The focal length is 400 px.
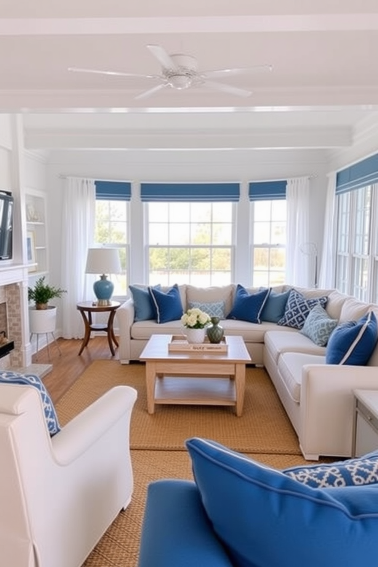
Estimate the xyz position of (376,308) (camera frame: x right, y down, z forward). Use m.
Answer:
(1.53, 0.21, 3.28)

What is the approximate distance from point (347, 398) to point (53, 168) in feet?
16.5

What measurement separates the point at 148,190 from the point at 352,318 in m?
3.59

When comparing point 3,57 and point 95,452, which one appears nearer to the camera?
point 95,452

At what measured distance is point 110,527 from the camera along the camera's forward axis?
2.08 m

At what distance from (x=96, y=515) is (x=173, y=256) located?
4.61m

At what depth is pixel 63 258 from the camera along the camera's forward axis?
230 inches

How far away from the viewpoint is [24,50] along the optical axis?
8.31 ft

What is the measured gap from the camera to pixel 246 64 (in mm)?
2775

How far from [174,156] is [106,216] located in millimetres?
1360

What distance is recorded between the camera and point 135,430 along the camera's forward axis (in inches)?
123

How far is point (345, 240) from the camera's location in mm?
5121

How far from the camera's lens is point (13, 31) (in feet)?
6.84

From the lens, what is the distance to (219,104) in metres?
3.13

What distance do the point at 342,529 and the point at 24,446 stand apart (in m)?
1.00

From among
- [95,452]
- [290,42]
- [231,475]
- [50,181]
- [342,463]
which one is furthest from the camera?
[50,181]

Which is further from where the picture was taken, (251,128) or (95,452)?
(251,128)

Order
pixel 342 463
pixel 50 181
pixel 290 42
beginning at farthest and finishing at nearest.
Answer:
pixel 50 181, pixel 290 42, pixel 342 463

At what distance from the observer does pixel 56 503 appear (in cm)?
152

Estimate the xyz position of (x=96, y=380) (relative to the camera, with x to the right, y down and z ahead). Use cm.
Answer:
(-96, 101, 418)

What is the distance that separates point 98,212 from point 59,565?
5092mm

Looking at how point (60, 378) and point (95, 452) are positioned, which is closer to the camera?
point (95, 452)

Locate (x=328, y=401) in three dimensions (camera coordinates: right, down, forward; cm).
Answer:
(92, 78, 266)
